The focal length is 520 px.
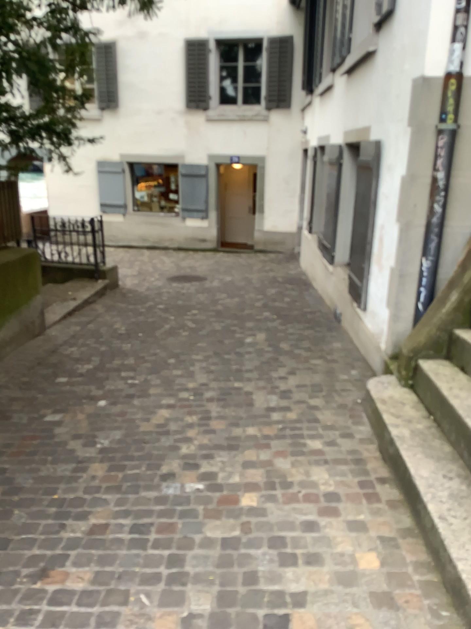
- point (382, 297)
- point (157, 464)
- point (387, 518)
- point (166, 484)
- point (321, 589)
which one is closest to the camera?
point (321, 589)

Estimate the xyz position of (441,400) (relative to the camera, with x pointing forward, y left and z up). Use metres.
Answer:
(2.85, -1.14, -0.51)

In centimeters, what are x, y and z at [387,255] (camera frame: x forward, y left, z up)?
(400, -118, 40)

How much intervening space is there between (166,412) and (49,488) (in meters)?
1.05

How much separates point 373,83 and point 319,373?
8.81 ft

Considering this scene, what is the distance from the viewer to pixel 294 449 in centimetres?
301

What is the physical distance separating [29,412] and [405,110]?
3335mm

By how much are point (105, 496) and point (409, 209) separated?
268 centimetres

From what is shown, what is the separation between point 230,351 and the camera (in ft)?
15.9

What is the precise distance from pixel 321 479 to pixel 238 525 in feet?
1.85

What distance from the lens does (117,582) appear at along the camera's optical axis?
2.03m

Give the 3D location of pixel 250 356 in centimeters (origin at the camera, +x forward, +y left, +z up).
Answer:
(470, -14, -44)

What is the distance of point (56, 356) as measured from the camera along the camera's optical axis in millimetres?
4855

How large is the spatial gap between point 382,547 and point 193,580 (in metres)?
0.80

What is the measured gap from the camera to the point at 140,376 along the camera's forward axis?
430cm

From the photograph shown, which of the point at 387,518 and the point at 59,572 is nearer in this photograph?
the point at 59,572

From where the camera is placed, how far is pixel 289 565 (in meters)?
2.10

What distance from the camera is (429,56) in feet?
10.5

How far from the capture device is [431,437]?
2703mm

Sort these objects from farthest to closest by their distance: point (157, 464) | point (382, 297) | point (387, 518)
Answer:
point (382, 297) → point (157, 464) → point (387, 518)

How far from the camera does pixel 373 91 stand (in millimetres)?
4723

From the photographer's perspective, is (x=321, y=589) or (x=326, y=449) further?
(x=326, y=449)
